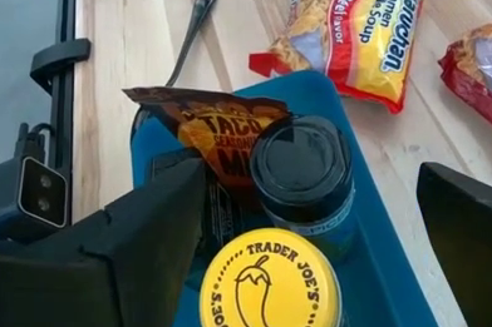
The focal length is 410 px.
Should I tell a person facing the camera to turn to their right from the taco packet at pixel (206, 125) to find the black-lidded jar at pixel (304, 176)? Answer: no
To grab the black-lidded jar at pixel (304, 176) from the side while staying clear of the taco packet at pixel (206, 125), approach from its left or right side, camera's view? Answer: right
